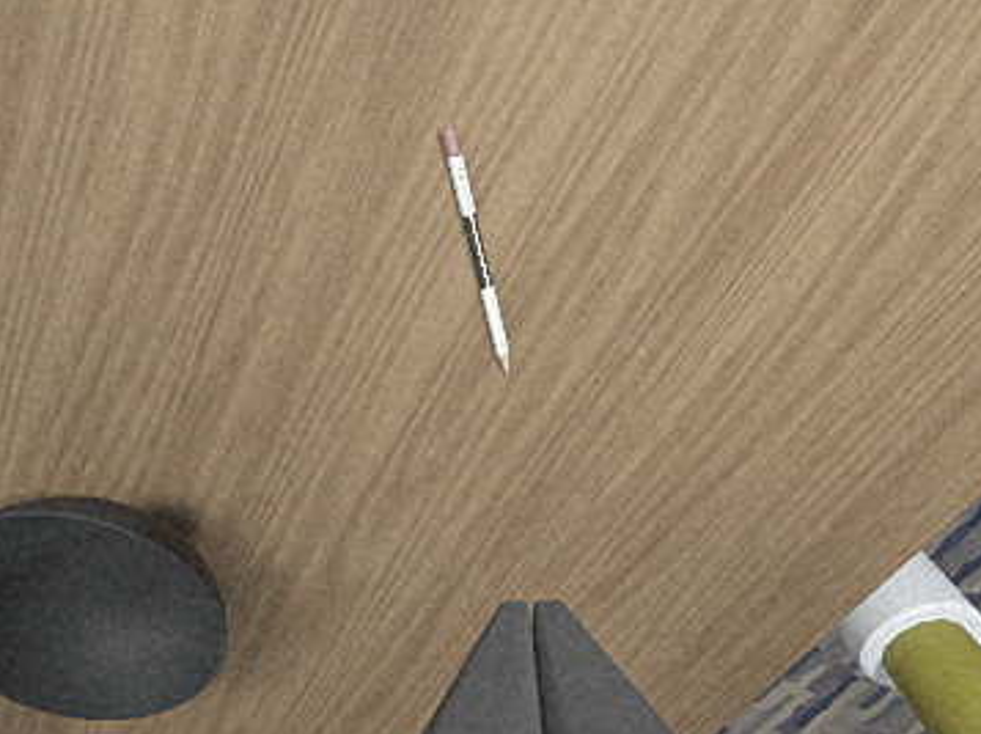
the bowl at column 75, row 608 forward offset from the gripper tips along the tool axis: 8.8 inches.
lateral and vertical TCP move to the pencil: Left: 0.4 inches, up: 0.8 inches.
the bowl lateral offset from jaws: Left: 11.0 inches.
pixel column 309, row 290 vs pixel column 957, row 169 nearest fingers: Pixel column 309, row 290.
